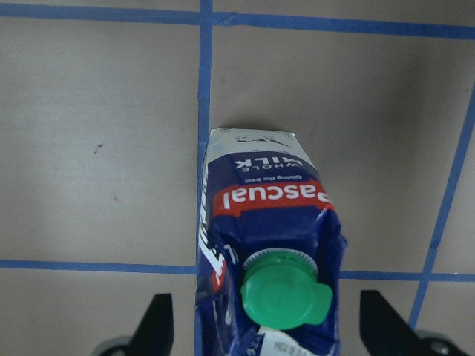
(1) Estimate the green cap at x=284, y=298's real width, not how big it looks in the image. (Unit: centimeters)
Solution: 3.5 cm
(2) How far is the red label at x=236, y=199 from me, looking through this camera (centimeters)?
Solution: 15.0 cm
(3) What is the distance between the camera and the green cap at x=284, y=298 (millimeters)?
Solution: 134 mm
